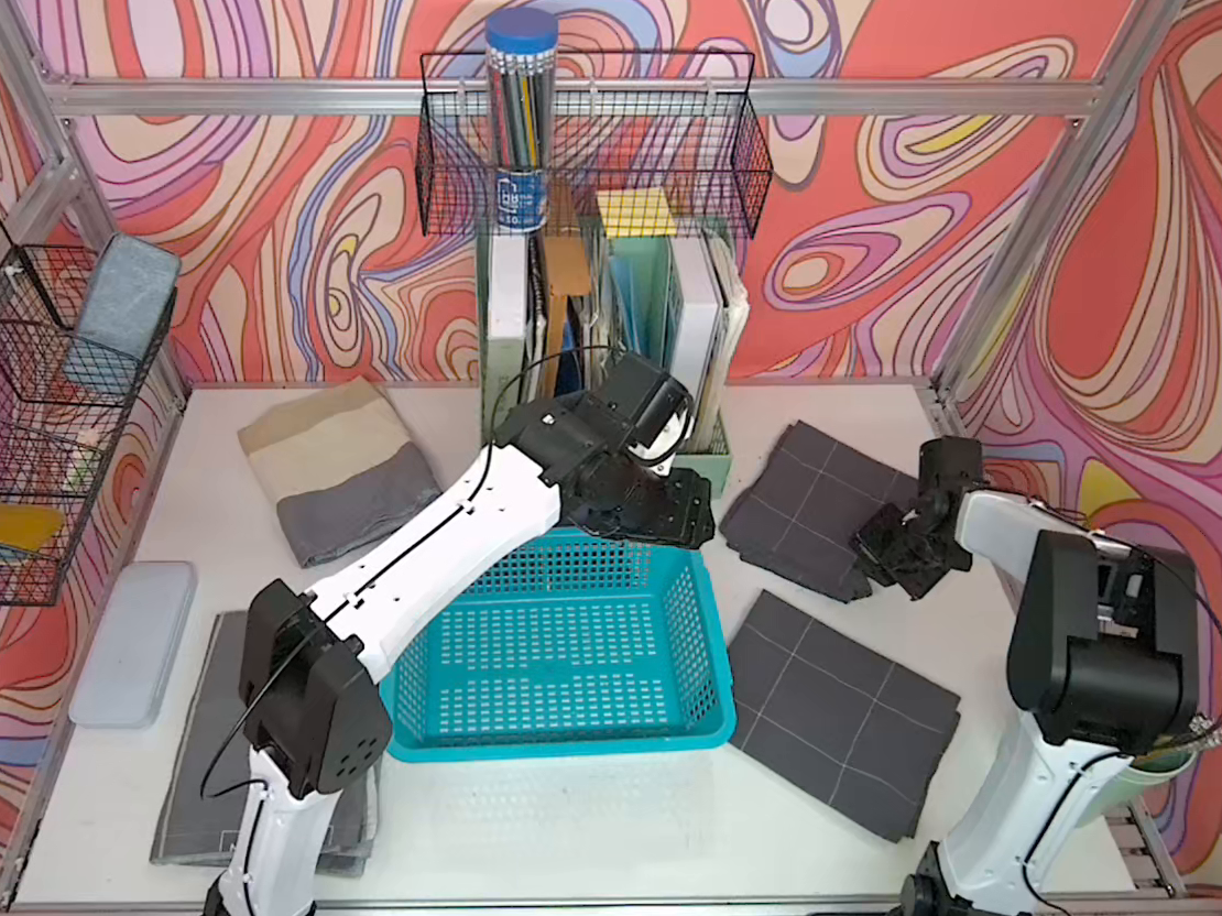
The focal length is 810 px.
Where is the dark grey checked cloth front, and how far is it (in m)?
(858, 732), 0.884 m
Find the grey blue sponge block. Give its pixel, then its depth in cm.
(131, 287), 82.2 cm
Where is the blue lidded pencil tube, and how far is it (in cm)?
(520, 40), 71.9 cm
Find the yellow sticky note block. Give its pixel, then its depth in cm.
(623, 211), 93.1 cm
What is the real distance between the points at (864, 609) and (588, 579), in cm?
33.9
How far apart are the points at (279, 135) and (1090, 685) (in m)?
0.963
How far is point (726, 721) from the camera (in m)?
0.797
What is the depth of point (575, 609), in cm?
98.7
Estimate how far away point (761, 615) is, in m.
0.967
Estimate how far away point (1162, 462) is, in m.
0.846
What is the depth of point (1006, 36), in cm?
89.6
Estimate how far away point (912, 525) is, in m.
0.865
